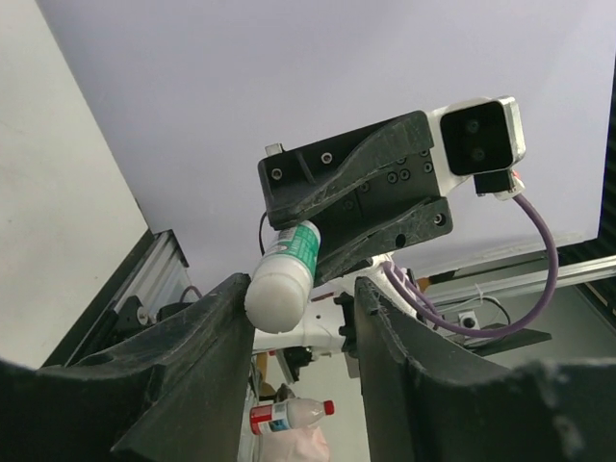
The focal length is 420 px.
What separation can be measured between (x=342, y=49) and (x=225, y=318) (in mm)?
707

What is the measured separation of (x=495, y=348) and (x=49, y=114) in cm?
84.2

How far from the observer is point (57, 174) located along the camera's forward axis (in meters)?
0.577

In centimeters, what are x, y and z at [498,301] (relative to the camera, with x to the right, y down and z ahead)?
(40.1, 14.9, 86.4)

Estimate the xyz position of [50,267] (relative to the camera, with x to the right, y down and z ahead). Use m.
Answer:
(-0.324, 0.046, 0.527)

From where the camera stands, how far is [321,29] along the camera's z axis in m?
0.709

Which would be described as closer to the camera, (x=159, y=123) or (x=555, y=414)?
(x=555, y=414)

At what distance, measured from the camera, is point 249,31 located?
0.700 metres

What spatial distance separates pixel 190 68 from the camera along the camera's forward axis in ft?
2.361

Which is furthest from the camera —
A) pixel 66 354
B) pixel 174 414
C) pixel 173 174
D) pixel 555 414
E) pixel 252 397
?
pixel 252 397

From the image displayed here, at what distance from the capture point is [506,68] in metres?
0.761

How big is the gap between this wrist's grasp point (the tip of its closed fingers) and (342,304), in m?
0.458

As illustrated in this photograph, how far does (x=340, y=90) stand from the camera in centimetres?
75.9

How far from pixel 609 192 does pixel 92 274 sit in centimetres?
341.9

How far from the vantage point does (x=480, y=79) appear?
0.768 metres

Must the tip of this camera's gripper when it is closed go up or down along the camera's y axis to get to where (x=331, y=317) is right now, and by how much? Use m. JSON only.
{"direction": "down", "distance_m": 0.103}

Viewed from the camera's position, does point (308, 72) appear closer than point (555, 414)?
No

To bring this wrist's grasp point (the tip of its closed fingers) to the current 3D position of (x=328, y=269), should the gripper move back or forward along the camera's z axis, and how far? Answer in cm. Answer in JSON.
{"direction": "forward", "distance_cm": 3.3}

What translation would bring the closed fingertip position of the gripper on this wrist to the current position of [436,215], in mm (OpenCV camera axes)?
(78, -28, 94)

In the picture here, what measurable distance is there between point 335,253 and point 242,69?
24.60 inches

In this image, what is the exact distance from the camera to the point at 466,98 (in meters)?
0.784

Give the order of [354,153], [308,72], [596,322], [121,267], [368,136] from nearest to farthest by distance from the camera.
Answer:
[354,153] → [368,136] → [121,267] → [308,72] → [596,322]

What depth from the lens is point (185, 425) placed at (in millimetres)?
83

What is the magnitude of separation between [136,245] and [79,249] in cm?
14.9

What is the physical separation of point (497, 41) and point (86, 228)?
0.754 m

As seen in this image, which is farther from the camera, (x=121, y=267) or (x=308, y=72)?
(x=308, y=72)

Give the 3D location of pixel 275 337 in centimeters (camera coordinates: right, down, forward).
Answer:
(-4.4, 14.6, 57.1)
